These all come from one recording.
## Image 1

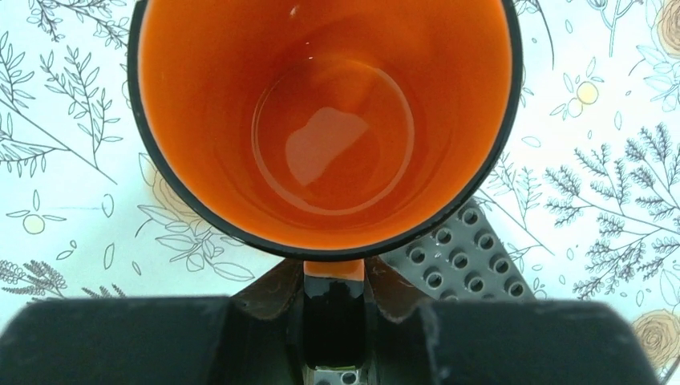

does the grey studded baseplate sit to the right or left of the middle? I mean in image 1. right
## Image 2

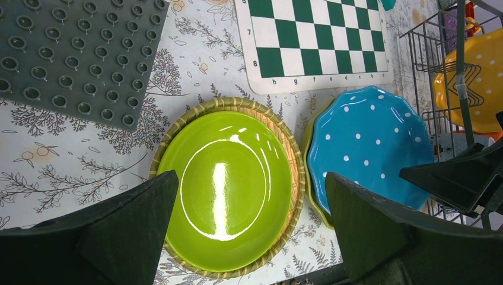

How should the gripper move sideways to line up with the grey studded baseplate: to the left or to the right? left
